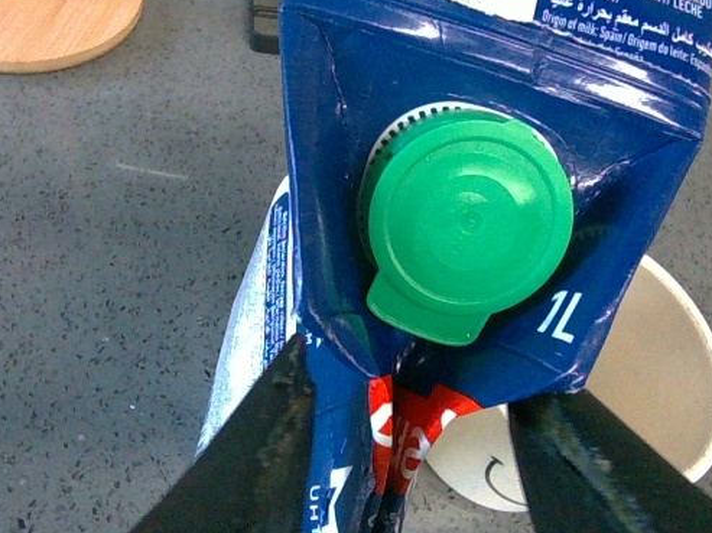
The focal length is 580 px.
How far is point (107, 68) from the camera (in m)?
0.326
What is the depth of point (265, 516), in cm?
6.5
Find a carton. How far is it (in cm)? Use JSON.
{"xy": [462, 94], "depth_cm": 8.2}
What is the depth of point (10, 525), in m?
0.200
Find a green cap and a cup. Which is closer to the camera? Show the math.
Green cap: at (468, 223), depth ≈ 7.9 cm
Cup: at (659, 370), depth ≈ 21.6 cm
Compare the depths: 7.9 < 21.6
Closer: green cap
